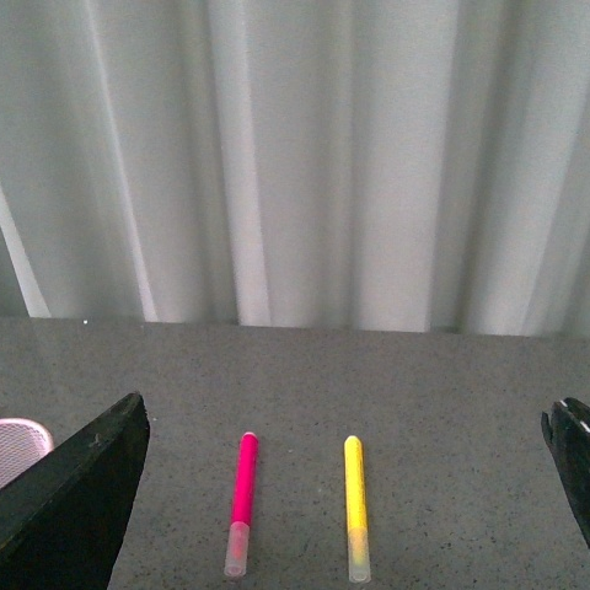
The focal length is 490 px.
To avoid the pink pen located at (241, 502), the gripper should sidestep right.
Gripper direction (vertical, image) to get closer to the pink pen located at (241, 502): down.
